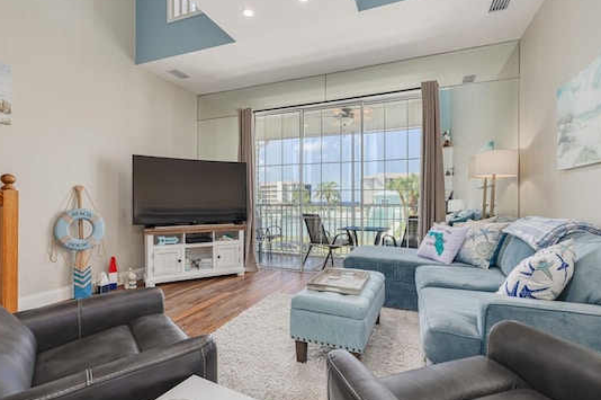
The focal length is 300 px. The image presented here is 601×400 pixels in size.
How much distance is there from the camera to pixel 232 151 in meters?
4.74

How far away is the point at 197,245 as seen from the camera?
388cm

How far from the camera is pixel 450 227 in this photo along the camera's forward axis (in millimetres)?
2979

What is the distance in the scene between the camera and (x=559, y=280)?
4.78 ft

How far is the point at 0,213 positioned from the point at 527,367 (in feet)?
9.45

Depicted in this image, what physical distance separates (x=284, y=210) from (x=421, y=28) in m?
3.25

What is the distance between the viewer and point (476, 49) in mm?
3548

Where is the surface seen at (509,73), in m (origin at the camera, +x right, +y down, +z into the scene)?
(2.36, -1.43, 3.47)

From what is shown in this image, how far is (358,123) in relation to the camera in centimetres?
458

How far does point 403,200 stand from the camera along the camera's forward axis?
454cm

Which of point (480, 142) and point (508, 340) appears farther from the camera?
point (480, 142)

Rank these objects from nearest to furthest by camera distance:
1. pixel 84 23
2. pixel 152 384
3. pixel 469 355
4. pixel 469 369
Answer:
pixel 152 384
pixel 469 369
pixel 469 355
pixel 84 23

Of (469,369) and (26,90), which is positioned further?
(26,90)

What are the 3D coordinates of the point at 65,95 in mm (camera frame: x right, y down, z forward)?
(-2455, -1090, 3036)

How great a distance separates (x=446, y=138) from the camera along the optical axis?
4.27 m

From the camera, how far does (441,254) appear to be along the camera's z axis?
2770 mm

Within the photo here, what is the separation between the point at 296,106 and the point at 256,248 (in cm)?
223

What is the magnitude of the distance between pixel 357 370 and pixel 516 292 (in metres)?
1.12

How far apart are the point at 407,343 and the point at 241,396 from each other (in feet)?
5.50

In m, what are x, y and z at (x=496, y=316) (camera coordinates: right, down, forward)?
(0.87, 0.52, 1.34)

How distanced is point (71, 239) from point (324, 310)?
278 centimetres

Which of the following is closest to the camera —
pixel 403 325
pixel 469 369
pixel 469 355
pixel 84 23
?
pixel 469 369

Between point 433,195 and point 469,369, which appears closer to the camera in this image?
point 469,369
